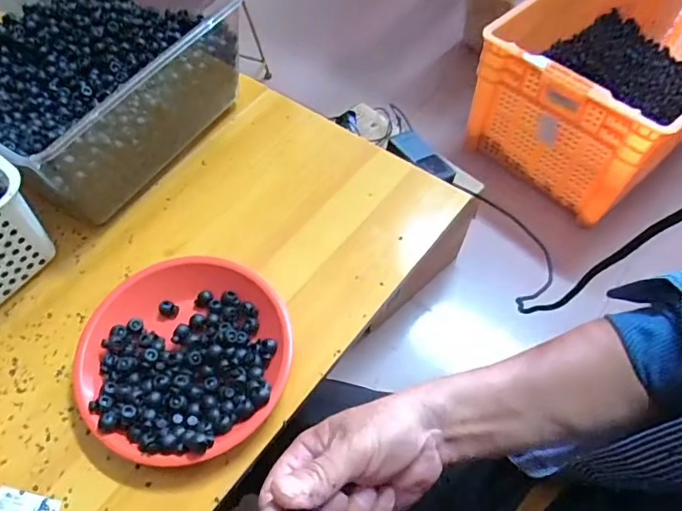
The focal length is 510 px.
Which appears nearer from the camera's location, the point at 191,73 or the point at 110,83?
the point at 191,73

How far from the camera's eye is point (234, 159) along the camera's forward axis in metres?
0.600

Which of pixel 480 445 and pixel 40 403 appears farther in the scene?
pixel 40 403

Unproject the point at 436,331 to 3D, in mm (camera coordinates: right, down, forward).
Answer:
(196, 159, 1078)

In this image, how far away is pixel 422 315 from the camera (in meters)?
1.071

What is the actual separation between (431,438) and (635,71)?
1.387 meters

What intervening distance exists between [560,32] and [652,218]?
553 mm

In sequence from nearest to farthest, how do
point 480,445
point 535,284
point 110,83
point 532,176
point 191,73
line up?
point 480,445
point 191,73
point 110,83
point 535,284
point 532,176

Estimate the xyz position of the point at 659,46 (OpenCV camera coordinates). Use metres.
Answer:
(0.803, -0.530, 1.387)

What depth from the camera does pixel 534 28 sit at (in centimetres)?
121.5

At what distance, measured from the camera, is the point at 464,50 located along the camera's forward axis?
5.022ft

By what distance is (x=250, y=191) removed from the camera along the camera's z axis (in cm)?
59.5

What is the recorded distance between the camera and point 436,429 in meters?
0.339

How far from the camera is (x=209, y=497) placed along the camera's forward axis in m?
0.409

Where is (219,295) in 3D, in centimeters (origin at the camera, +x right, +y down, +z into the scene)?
(-12.1, 4.0, 49.5)

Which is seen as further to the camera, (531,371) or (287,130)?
(287,130)

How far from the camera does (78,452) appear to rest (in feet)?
1.392

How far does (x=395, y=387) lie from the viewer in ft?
3.350

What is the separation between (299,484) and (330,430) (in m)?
0.051

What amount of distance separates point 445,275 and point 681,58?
867 millimetres

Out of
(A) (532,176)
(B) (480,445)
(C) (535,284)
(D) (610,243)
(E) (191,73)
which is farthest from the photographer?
(D) (610,243)

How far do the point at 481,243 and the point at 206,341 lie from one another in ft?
2.451

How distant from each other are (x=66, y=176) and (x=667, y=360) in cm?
52.7
